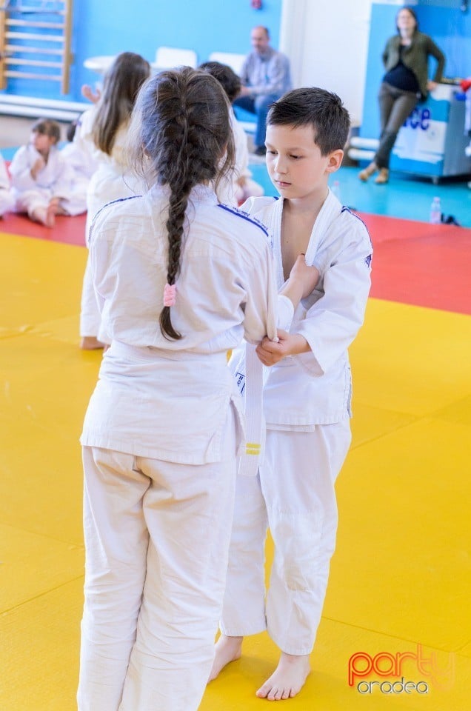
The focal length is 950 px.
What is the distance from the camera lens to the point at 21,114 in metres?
13.9

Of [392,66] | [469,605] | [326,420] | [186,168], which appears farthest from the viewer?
[392,66]

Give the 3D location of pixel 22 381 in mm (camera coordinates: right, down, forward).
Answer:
(-962, 115, 4312)

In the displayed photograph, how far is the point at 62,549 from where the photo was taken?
9.32 feet

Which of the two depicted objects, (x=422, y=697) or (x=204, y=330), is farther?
(x=422, y=697)

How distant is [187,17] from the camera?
1330 centimetres

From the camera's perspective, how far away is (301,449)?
2146 millimetres

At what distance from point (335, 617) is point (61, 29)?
43.1 ft

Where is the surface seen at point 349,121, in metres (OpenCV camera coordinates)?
(0.27, -0.54, 2.21)

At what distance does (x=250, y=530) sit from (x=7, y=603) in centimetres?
74

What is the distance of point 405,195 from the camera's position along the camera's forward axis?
10.3 meters

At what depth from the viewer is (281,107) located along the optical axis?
6.67ft

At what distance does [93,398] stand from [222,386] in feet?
0.82

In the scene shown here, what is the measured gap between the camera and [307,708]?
2168mm

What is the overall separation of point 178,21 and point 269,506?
40.5 feet

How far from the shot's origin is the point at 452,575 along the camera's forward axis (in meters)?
2.81

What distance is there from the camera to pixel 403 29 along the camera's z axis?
1068cm

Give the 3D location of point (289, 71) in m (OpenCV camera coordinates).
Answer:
(0.66, -3.46, 11.63)

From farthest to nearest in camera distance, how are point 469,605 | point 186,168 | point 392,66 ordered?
1. point 392,66
2. point 469,605
3. point 186,168

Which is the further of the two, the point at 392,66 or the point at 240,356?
the point at 392,66

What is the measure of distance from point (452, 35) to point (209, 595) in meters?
10.9

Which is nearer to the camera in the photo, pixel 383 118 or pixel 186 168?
pixel 186 168

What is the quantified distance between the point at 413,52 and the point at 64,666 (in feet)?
31.5
